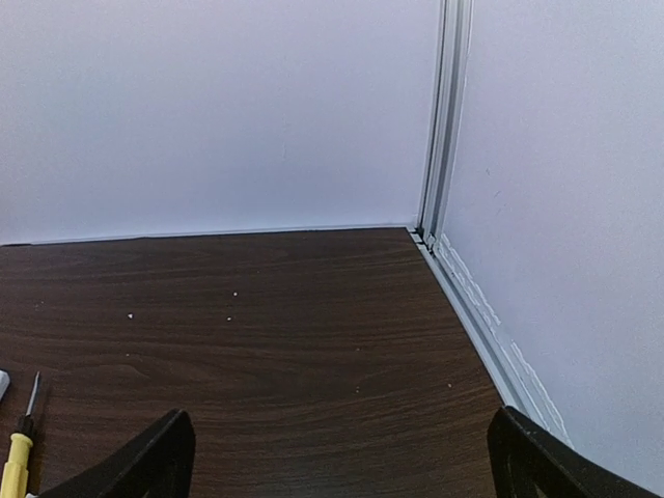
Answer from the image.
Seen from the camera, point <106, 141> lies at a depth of 39cm.
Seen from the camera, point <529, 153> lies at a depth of 29cm.
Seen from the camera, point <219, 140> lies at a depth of 42cm.
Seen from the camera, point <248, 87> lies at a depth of 39cm.
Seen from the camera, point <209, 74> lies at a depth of 38cm.
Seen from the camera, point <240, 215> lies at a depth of 47cm.
